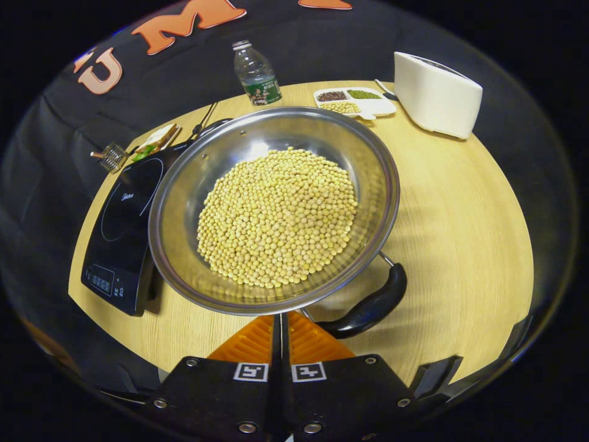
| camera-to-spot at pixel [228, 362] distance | 6.2 cm |
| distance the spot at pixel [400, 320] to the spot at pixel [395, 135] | 31.4 cm |
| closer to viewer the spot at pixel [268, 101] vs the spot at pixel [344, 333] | the spot at pixel [344, 333] |
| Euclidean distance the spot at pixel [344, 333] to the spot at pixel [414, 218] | 16.9 cm |
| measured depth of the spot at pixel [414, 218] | 21.4 cm |
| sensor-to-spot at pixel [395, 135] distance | 29.0 cm |
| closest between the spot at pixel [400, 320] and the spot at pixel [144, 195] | the spot at pixel [400, 320] |
